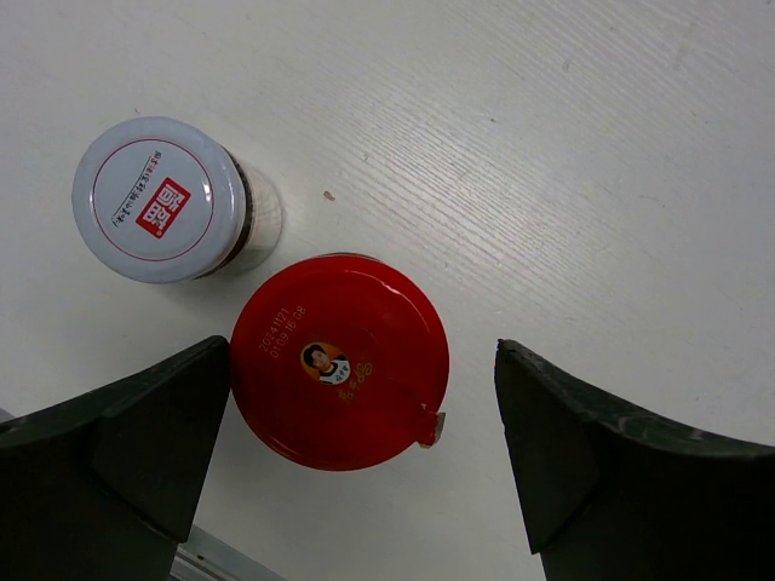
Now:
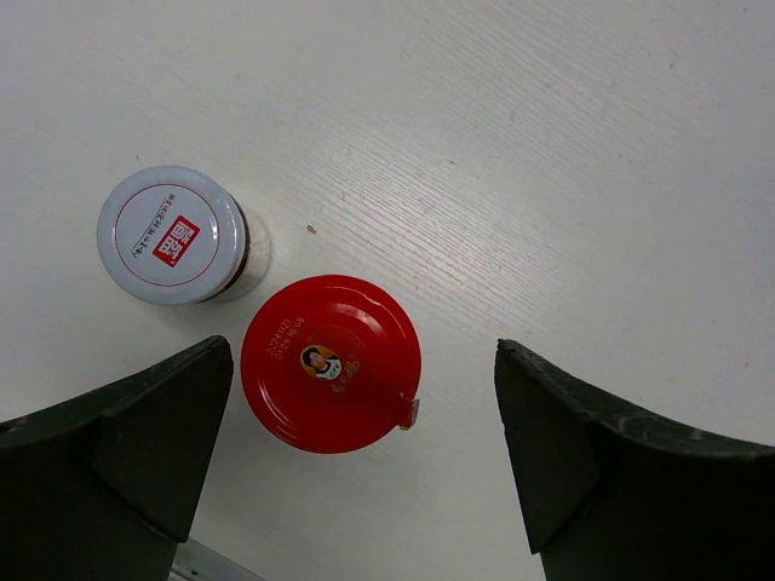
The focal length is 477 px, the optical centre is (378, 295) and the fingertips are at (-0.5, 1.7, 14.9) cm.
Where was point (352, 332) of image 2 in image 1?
[364, 327]
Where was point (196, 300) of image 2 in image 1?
[189, 278]
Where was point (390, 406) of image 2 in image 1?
[409, 418]
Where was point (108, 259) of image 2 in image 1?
[85, 228]
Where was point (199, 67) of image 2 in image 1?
[204, 5]
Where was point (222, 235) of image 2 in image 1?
[216, 201]
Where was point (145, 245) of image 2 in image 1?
[128, 212]
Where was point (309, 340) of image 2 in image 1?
[311, 336]
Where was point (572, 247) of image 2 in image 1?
[628, 222]
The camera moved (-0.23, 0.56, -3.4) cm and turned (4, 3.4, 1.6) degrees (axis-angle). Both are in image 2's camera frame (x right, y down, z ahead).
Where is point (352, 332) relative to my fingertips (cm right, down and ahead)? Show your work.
Match in image 1: (364, 327)
Lens distortion: small
Without the rotation = (364, 327) rotated by (-4, -3.4, -1.6) degrees = (337, 362)
Shift in y = 362 - 332 = 30 px
Pixels from centre = 362 - 295 = 67 px
Depth = (focal length × move down - pixels from centre × move ahead) / shift = (477 × 0.56 - 67 × (-3.4)) / 30 = (267.12 - (-227.8)) / 30 = 494.92 / 30 = 16.5 cm
Right of the camera = (x - centre x) × depth / focal length = (352 - 378) × 16.5 / 477 = -0.9 cm
Down from the camera = (y - centre y) × depth / focal length = (332 - 295) × 16.5 / 477 = 1.3 cm
Offset = (right, down, depth) - fingertips = (-0.9, 1.3, 16.5) - (-0.5, 1.7, 14.9) = (-0.4, -0.4, 1.6) cm
Between the fingers? maybe
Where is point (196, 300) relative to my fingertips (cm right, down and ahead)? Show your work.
Match in image 1: (189, 278)
Lens distortion: small
Without the rotation = (189, 278) rotated by (-4, -3.4, -1.6) degrees = (155, 317)
Shift in x = 155 - 196 = -41 px
Pixels from centre = 155 - 378 = -223 px
Depth = (focal length × move right - pixels from centre × move ahead) / shift = (477 × (-0.23) - (-223) × (-3.4)) / (-41) = (-109.71 - 758.2) / (-41) = -867.91 / (-41) = 21.2 cm
Right of the camera = (x - centre x) × depth / focal length = (196 - 378) × 21.2 / 477 = -8.1 cm
Down from the camera = (y - centre y) × depth / focal length = (300 - 295) × 21.2 / 477 = 0.2 cm
Offset = (right, down, depth) - fingertips = (-8.1, 0.2, 21.2) - (-0.5, 1.7, 14.9) = (-7.6, -1.5, 6.3) cm
Between the fingers? no
